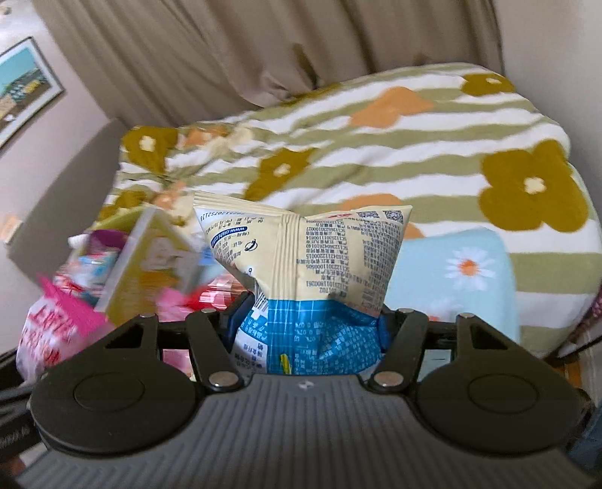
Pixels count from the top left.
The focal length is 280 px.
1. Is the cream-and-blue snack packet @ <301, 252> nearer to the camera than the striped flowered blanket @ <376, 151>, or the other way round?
the cream-and-blue snack packet
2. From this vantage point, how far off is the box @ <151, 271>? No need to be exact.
32cm
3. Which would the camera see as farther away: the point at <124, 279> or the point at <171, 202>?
the point at <171, 202>
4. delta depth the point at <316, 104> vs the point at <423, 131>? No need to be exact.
29cm
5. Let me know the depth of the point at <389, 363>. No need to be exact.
6cm
